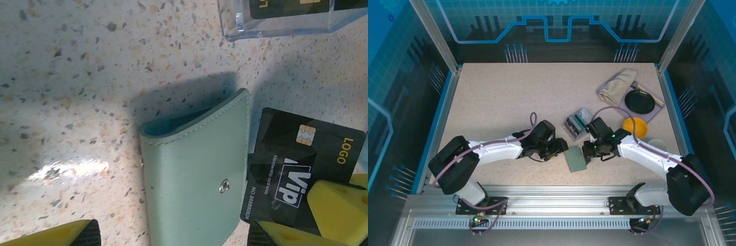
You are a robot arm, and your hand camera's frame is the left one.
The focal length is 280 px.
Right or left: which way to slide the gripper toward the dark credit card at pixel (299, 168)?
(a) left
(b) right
b
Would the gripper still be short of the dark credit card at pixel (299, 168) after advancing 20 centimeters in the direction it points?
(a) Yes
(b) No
b
